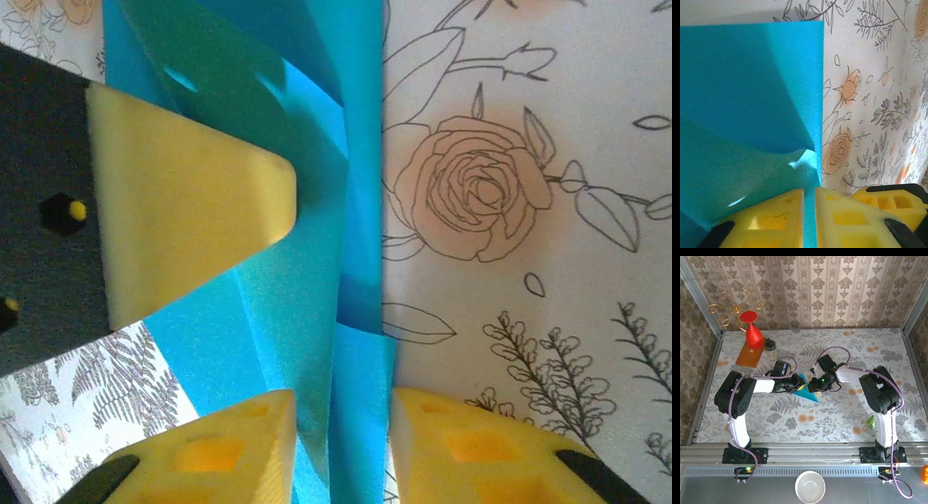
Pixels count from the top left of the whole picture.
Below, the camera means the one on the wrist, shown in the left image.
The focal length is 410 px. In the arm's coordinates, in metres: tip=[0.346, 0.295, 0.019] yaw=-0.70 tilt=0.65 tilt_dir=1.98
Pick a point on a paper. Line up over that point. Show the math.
Paper: at (304, 315)
Where the gripper would land: (352, 401)
Error right in the picture ≈ -0.012 m
Error up in the picture ≈ 0.020 m
Picture right, in the arm's axes = (cos(yaw), sin(yaw)) = (cos(-0.70), sin(-0.70)) = (0.765, -0.644)
Picture up, in the arm's axes = (-sin(yaw), cos(yaw)) = (0.644, 0.765)
Move = error right · picture right + error up · picture up = -0.012 · (0.765, -0.644) + 0.020 · (0.644, 0.765) = (0.004, 0.023) m
Target = tip + move = (0.346, 0.295) + (0.004, 0.023) = (0.350, 0.318) m
Length of the move = √(0.004² + 0.023²) = 0.023 m
Already lined up (within 0.02 m)? 0.023 ≥ 0.02, so no
